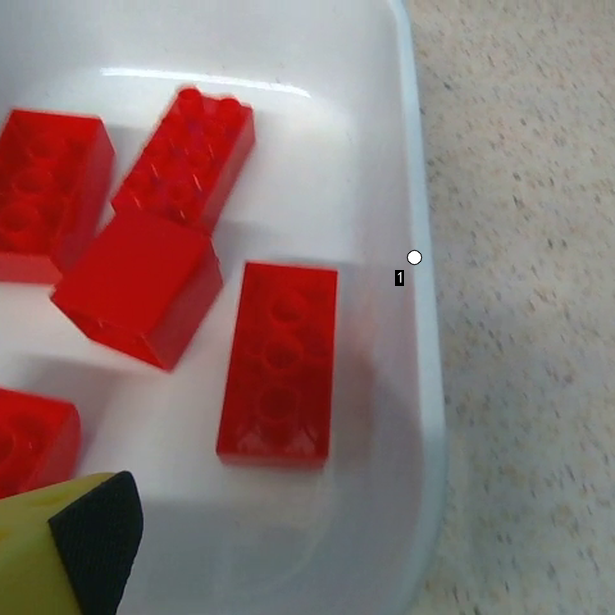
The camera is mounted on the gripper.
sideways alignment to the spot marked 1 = right: 0.9 cm
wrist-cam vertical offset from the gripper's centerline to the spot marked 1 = up: 2.8 cm
